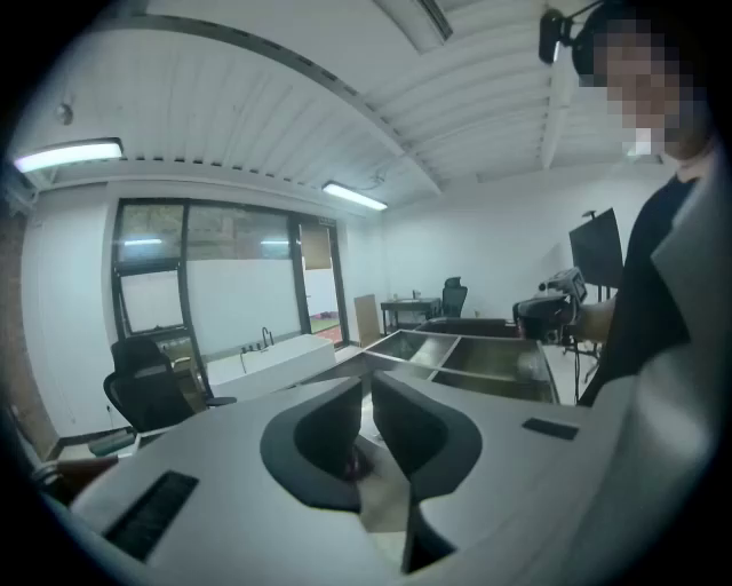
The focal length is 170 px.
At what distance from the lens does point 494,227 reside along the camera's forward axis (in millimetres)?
2341

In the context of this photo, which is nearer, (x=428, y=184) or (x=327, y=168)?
(x=327, y=168)

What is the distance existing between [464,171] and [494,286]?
1.95 meters

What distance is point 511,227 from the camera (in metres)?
2.18

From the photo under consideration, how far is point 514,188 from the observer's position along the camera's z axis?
2.02 m

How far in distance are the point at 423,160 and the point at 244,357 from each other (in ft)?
11.59

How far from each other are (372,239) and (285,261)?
1.86 metres

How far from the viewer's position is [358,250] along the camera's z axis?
3373 millimetres

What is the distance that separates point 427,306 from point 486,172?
251.6cm

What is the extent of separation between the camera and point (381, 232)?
3652 mm

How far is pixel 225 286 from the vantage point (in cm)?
191.5

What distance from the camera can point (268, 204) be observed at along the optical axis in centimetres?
215.3

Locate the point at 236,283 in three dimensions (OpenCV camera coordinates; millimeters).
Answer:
(-1805, -103, 2025)

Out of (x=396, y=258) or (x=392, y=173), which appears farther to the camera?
(x=396, y=258)

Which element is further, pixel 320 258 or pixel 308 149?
pixel 320 258

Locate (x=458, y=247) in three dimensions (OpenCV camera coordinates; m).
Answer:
(1.555, -0.747, 2.755)

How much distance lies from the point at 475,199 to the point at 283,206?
3.10 metres

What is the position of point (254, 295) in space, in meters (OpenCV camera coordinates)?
(-1.631, 0.073, 2.216)

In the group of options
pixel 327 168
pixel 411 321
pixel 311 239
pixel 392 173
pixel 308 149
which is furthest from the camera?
pixel 411 321

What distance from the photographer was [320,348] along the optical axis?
80.75 inches

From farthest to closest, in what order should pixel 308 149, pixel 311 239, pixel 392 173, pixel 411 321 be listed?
pixel 411 321
pixel 311 239
pixel 392 173
pixel 308 149

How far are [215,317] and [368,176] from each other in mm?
2931

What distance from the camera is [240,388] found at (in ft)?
4.31
